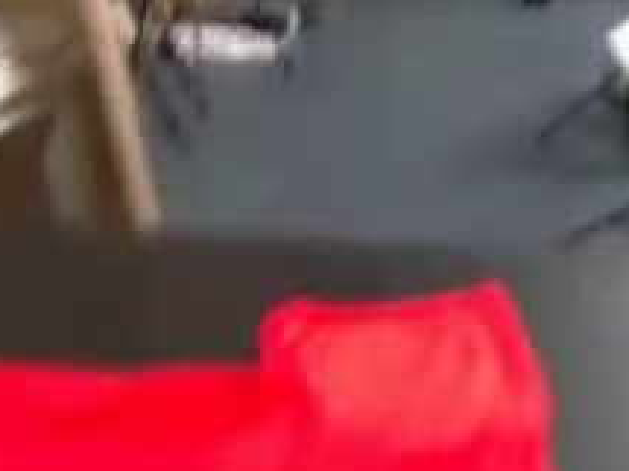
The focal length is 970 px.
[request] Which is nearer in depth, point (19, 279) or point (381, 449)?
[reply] point (381, 449)
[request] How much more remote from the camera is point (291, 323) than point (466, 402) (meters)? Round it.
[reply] 0.10 m
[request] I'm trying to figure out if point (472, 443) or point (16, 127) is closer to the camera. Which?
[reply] point (472, 443)
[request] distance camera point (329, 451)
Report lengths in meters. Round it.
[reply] 0.48 m
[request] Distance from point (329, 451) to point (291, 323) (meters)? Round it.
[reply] 0.13 m
